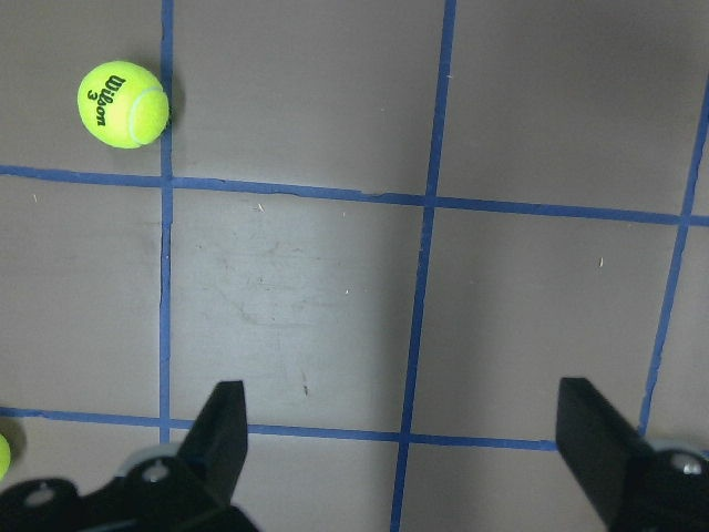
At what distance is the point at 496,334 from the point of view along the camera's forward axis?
1.628 feet

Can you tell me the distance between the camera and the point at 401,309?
1.605 feet

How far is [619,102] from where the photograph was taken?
455 millimetres

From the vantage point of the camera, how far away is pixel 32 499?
0.090 m

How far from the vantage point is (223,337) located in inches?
19.33

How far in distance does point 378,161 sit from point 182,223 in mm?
185

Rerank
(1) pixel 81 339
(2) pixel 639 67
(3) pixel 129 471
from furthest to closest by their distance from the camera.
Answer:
(1) pixel 81 339
(2) pixel 639 67
(3) pixel 129 471

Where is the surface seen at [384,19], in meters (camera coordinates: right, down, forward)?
(0.018, -0.207, 0.437)

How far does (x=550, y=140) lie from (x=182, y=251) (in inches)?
13.60

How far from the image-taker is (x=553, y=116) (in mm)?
456

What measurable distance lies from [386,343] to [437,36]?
0.912ft

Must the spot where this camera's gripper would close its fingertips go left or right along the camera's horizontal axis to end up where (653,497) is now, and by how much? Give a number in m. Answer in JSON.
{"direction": "right", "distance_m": 0.038}

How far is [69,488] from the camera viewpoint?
9.6cm

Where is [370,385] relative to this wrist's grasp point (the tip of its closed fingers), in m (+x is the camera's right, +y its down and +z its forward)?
(-0.005, 0.079, 0.345)

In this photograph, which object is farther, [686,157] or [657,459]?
[686,157]

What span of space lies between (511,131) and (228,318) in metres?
0.309

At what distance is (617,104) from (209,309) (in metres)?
0.412

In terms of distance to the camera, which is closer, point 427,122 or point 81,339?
point 427,122

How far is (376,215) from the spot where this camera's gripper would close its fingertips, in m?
0.322

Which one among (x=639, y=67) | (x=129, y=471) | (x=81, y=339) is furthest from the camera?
(x=81, y=339)

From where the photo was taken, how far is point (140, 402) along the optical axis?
0.503 m

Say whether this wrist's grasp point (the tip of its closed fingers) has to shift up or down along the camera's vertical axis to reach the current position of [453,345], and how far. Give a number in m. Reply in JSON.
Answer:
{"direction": "down", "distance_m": 0.039}

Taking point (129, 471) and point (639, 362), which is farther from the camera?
point (639, 362)

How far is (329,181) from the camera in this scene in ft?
1.520

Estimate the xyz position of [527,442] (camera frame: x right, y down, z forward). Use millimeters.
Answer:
(165, 180, 521)

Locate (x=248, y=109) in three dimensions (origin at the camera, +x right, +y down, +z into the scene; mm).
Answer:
(-100, -134, 449)

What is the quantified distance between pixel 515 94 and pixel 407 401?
302 mm
